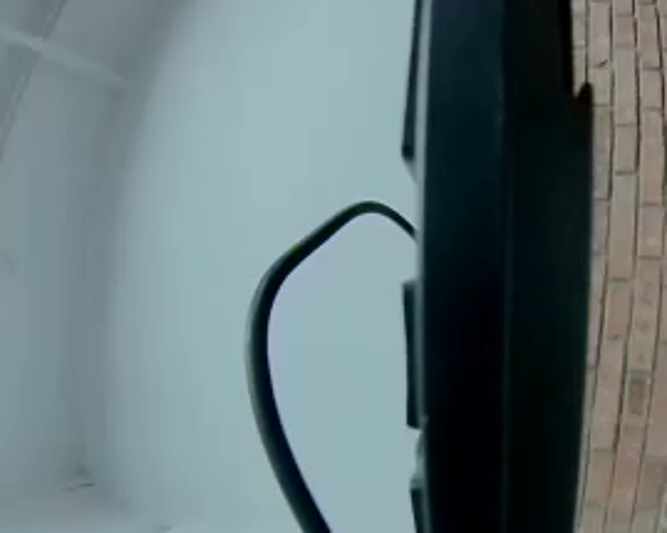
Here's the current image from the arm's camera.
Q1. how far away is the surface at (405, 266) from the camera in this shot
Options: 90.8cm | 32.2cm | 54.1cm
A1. 90.8cm

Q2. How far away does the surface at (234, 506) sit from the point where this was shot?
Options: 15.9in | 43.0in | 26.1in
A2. 43.0in

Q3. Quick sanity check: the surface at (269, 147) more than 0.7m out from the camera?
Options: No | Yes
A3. Yes

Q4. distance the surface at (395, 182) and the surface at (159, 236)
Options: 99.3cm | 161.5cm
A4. 99.3cm

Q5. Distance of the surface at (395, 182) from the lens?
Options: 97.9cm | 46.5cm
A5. 97.9cm

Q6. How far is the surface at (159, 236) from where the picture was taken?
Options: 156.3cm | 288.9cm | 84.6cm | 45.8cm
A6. 156.3cm

